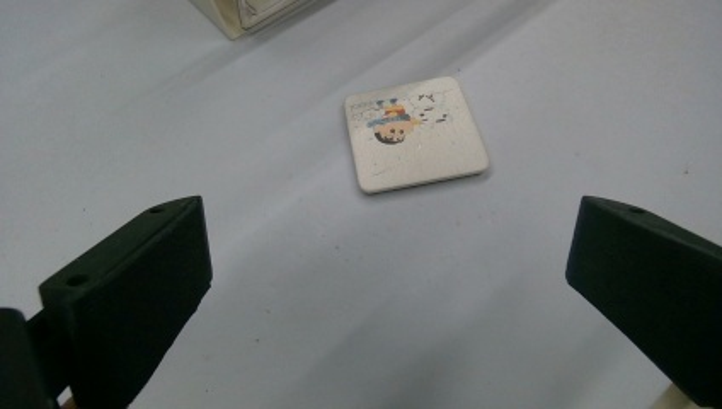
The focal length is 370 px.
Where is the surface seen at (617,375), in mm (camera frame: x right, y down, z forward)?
(85, 57, 121)

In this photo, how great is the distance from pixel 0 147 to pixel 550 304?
11.11 inches

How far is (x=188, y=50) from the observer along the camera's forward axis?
224 millimetres

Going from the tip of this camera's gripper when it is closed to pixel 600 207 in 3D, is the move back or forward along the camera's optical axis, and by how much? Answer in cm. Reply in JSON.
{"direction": "back", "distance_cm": 3.1}

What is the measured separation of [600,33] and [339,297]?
0.19 meters

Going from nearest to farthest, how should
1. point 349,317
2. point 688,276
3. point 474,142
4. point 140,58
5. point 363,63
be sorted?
point 688,276
point 349,317
point 474,142
point 363,63
point 140,58

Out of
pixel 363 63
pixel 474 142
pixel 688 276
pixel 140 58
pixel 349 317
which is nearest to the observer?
pixel 688 276

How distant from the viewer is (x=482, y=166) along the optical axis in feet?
0.53

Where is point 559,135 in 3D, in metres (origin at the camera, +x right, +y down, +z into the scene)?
(0.091, -0.032, 0.168)

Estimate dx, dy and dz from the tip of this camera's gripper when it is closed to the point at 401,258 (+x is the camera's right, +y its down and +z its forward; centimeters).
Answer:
(0.6, 1.9, 3.7)

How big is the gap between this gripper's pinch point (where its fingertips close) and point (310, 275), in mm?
54

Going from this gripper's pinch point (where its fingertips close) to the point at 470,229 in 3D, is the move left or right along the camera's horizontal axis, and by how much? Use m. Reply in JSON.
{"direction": "right", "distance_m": 0.035}

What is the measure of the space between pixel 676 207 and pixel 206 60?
0.804ft

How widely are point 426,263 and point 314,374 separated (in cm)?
5.8

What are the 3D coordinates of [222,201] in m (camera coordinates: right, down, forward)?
(-0.064, -0.001, 0.170)

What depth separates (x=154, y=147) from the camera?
0.19m

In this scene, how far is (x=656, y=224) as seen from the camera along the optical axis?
72 millimetres

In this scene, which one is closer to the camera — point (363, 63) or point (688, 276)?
point (688, 276)

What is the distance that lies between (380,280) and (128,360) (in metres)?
0.10

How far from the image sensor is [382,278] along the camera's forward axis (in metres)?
0.14

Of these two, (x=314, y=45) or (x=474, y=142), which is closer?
(x=474, y=142)

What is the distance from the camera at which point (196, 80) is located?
0.21m

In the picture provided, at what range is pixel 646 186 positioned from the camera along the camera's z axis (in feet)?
0.50

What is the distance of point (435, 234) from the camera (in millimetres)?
152

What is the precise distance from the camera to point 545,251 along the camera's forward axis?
0.14m

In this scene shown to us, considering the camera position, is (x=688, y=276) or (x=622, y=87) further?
(x=622, y=87)
